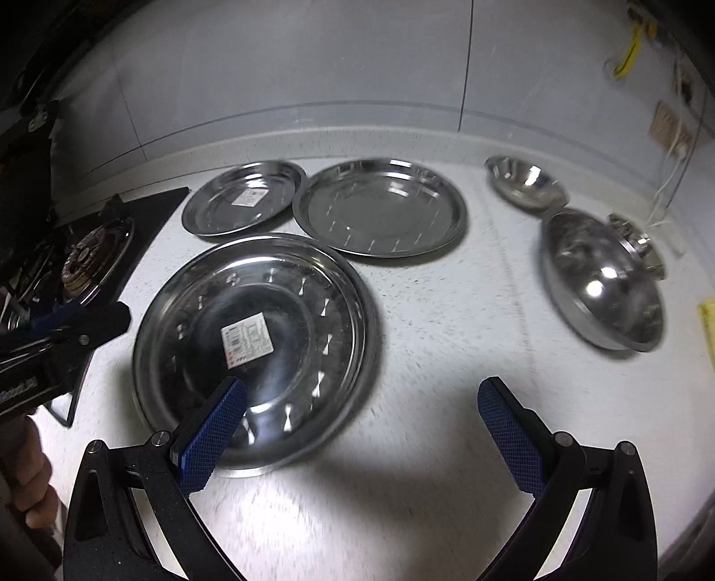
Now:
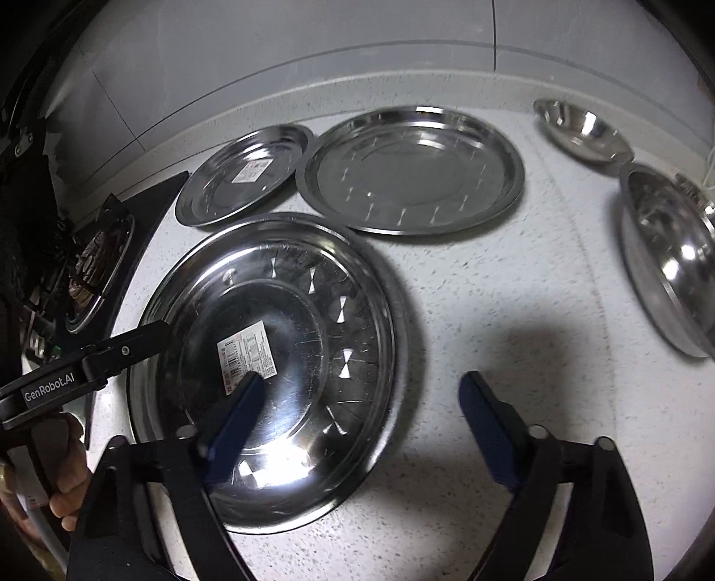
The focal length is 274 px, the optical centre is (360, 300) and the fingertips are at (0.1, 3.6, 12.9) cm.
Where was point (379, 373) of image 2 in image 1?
[353, 350]
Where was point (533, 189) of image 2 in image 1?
[474, 229]
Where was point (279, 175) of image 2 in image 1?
[274, 204]
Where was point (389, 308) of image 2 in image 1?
[362, 307]
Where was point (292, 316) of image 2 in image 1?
[286, 310]
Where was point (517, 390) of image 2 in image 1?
[453, 366]
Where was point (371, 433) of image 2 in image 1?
[342, 395]
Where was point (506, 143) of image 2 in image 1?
[456, 194]
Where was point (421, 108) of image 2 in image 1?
[393, 161]
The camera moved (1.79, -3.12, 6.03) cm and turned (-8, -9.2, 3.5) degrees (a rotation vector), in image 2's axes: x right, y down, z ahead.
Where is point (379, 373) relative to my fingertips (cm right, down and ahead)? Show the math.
Match in image 1: (353, 350)
Lens distortion: small
Without the rotation = (353, 350) rotated by (8, 9.2, -3.5) degrees = (399, 310)
Shift in y = 310 − 373 = -63 px
Pixels from centre = 310 − 300 = 10 px
Depth = (focal length × move down − pixels from centre × move ahead) / shift = (274 × (-3.12) − 10 × 6.03) / (-63) = (-854.88 − 60.3) / (-63) = -915.18 / (-63) = 14.5 cm
Right of the camera ≈ 1.1 cm
Down from the camera ≈ 4.0 cm
From the fingertips = (right, down, depth) − fingertips = (1.1, 4.0, 14.5) − (0.1, 3.6, 12.9) = (1.0, 0.4, 1.6) cm
Is that point where the fingertips would close? maybe
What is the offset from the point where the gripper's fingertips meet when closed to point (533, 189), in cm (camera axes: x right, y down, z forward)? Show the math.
Match in image 1: (474, 229)
Lens distortion: too large to triangulate
Depth ≈ 18.4 cm
Right of the camera ≈ 14.7 cm
Down from the camera ≈ -9.5 cm
From the fingertips = (right, down, depth) − fingertips = (14.7, -9.5, 18.4) − (0.1, 3.6, 12.9) = (14.6, -13.1, 5.5) cm
Is that point where the fingertips would close? no
